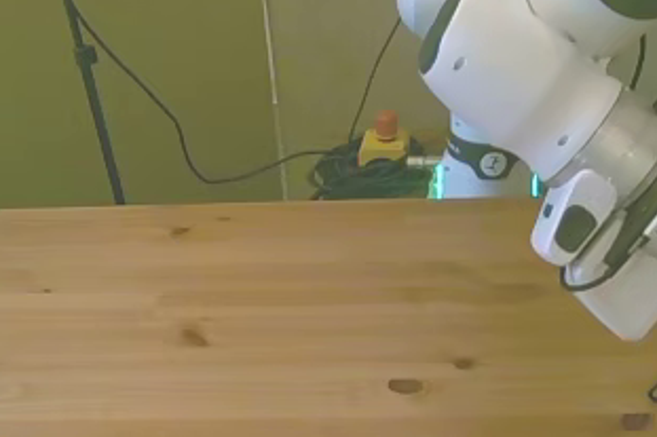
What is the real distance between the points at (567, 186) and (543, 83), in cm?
7.4
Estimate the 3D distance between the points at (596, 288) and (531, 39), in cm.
17.7
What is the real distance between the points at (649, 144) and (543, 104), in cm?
7.5
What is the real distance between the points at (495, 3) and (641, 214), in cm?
17.6
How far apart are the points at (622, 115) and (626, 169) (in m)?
0.04
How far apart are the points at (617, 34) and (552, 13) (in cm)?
4.7
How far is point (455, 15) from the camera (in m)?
0.55
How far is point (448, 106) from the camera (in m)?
0.58
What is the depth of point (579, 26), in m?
0.57
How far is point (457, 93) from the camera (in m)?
0.56
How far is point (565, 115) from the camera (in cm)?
55.2
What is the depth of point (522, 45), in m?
0.55
